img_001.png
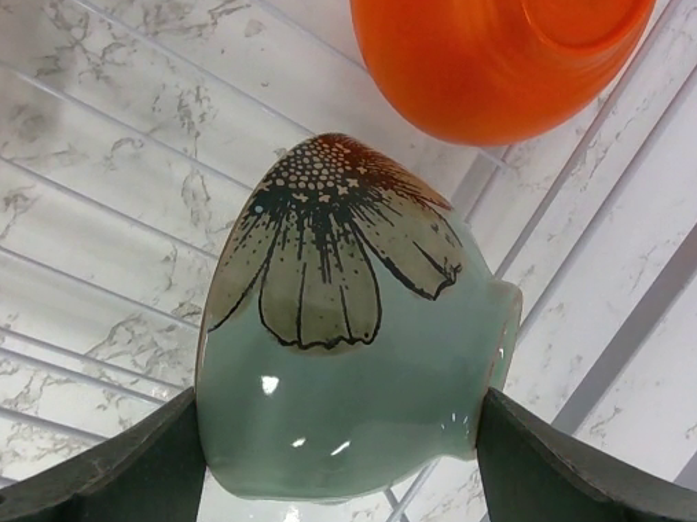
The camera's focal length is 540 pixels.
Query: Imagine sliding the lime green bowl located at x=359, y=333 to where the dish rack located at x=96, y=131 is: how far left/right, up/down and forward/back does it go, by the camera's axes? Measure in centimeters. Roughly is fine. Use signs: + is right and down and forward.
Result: (-10, -8, 9)
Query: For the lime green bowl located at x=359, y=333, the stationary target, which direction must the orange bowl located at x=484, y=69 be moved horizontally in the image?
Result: left
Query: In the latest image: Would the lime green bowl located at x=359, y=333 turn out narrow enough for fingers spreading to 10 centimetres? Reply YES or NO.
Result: YES
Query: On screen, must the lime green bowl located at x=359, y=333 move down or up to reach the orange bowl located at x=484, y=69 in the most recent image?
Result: up
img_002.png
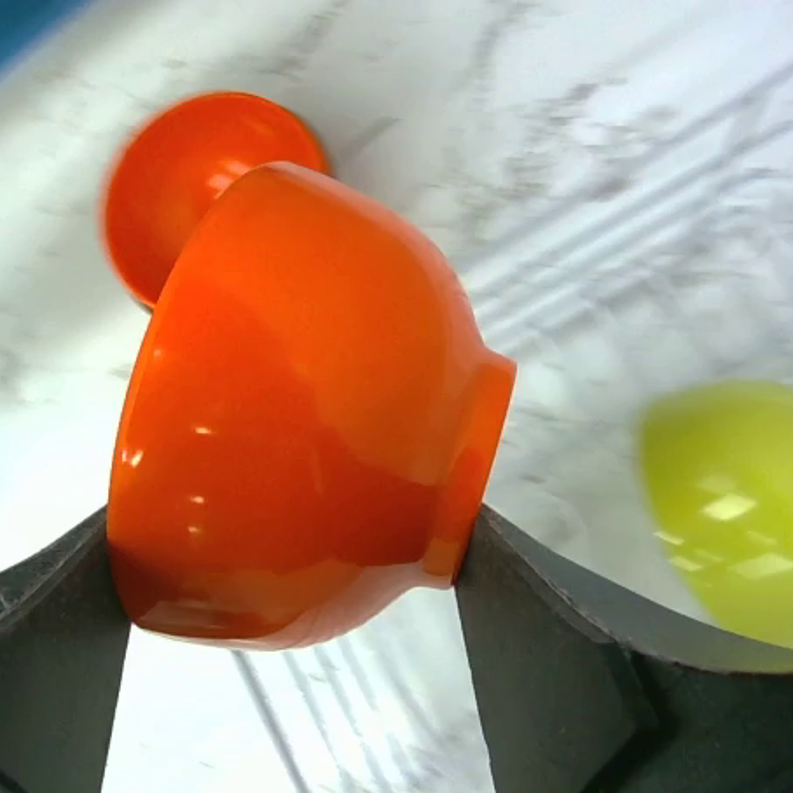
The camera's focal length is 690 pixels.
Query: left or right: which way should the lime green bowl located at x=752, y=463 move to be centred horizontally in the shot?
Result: left
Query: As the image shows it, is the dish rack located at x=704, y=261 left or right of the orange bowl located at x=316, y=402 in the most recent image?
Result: right
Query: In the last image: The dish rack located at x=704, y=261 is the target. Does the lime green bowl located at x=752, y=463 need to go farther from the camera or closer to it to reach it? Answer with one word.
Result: farther
